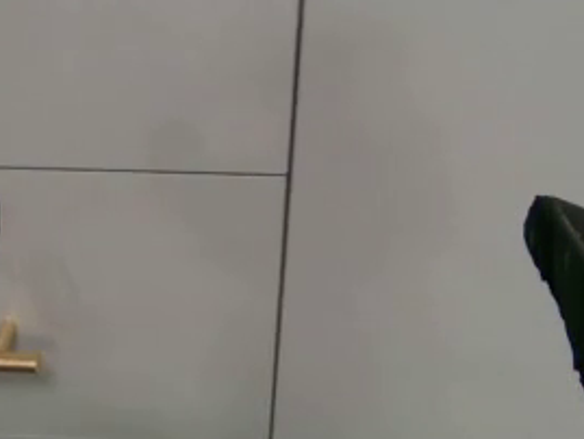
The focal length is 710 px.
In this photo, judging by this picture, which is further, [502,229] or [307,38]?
[502,229]

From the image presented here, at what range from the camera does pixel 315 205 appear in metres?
0.364

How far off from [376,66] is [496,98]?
5.8cm

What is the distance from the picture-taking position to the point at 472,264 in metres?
0.402

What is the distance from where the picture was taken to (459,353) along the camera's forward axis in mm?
458

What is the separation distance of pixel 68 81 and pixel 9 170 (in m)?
0.062

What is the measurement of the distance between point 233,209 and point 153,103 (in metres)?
0.074

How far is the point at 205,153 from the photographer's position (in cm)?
33.6

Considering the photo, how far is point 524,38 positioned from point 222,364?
0.261 meters

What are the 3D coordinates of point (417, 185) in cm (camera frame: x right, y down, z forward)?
(6.1, -1.7, 36.0)

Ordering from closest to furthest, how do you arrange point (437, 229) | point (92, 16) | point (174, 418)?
1. point (92, 16)
2. point (437, 229)
3. point (174, 418)

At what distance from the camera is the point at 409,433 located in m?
0.517

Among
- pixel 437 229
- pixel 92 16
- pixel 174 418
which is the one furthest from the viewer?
pixel 174 418

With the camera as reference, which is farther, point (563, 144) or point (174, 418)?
point (174, 418)

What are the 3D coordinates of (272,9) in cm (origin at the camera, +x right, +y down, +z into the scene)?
(-0.9, -8.6, 29.0)

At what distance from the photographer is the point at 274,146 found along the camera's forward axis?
1.105 feet

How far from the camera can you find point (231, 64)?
305 mm

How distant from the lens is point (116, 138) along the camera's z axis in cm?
32.6

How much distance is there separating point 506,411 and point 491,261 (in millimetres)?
156

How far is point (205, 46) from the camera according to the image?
0.980 feet

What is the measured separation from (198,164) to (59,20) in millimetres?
93

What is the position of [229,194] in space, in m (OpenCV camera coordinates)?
(-0.033, -0.013, 0.354)

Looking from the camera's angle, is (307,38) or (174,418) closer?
(307,38)
